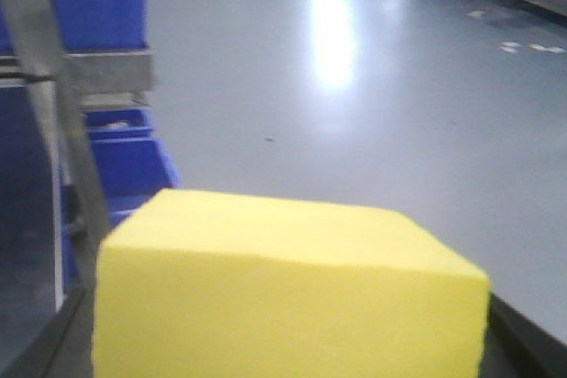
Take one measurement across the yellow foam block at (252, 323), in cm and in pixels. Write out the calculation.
Real size ≈ 5.5 cm
Edge pixels: (95, 323), (486, 323)
Apparent size = 486 - 95 = 391 px
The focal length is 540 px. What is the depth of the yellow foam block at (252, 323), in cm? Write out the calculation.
Depth = focal length · real size / apparent size = 540 · 5.5 / 391 = 7.6 cm
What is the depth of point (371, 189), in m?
1.714
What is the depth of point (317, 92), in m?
2.239
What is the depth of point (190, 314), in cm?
7.6
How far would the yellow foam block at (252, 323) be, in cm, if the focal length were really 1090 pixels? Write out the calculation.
Depth = focal length · real size / apparent size = 1090 · 5.5 / 391 = 15.3 cm
